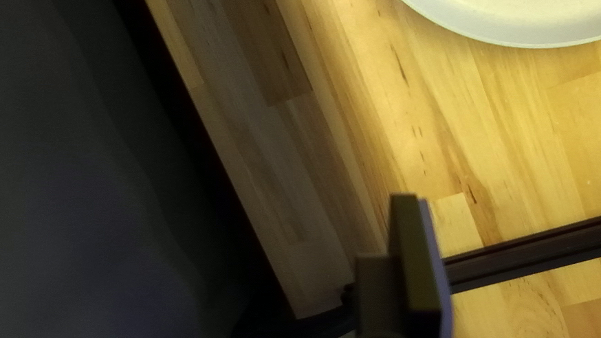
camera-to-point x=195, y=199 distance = 0.594 meters.
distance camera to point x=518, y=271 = 0.491 meters.
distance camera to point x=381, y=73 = 0.479 meters.
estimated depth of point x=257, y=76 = 0.501 meters.
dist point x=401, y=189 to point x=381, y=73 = 0.081 meters.
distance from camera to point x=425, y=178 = 0.495 meters.
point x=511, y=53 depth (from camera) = 0.454 meters.
